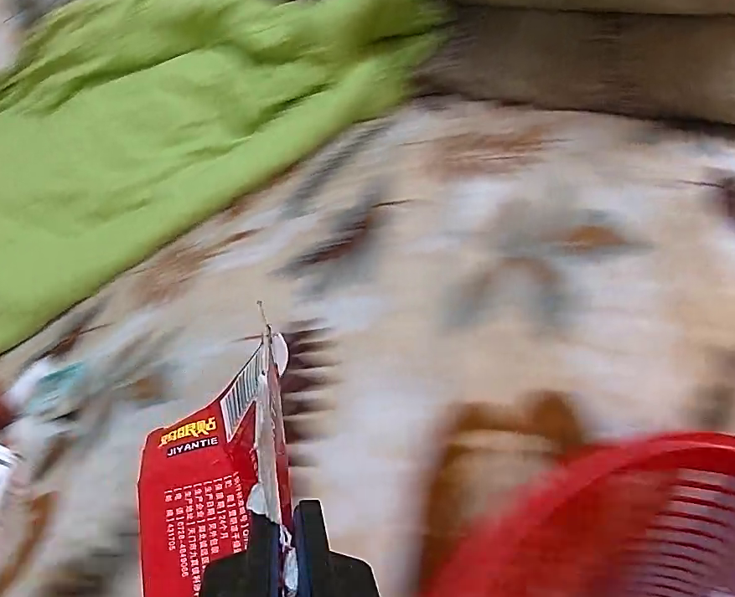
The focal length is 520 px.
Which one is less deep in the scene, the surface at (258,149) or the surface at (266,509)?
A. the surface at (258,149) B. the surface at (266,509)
B
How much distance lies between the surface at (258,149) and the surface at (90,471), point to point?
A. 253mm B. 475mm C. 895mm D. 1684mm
B
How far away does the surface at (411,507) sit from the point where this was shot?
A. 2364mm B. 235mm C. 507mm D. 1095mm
B
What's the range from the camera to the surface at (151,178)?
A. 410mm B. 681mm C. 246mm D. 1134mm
B
